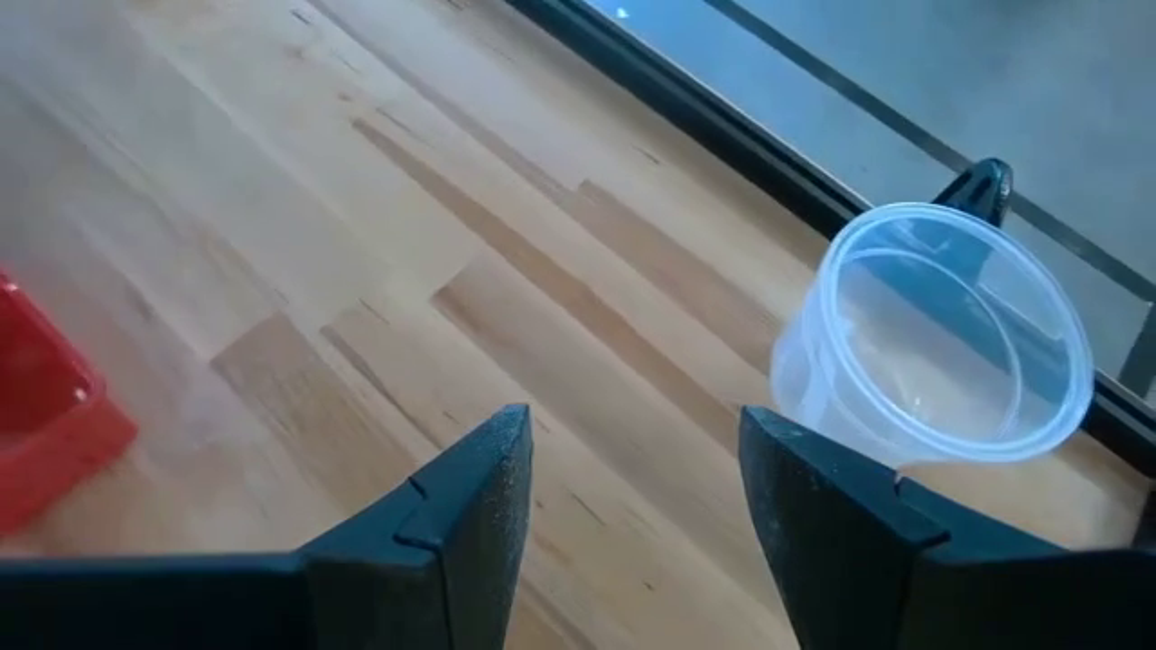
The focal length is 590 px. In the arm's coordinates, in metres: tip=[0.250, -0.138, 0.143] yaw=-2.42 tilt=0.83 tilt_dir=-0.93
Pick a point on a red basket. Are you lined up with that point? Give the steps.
Red basket: pixel (65, 430)
Where the gripper would land if lowered vertically: (582, 536)
Error right in the image ≈ -0.176 m
Error up in the image ≈ 0.023 m
Image right, in the arm's axes = (cos(yaw), sin(yaw)) = (cos(-2.42), sin(-2.42)) = (-0.751, -0.661)
Image up, in the arm's axes = (-sin(yaw), cos(yaw)) = (0.661, -0.751)
Move = error right * image right + error up * image up = -0.176 * (-0.751, -0.661) + 0.023 * (0.661, -0.751) = (0.147, 0.099) m
Goal = tip + move = (0.250, -0.138) + (0.147, 0.099) = (0.397, -0.039) m
Distance to move = sqrt(0.147^2 + 0.099^2) = 0.177 m
Lined up (within 0.02 m)? 0.177 >= 0.02, so no
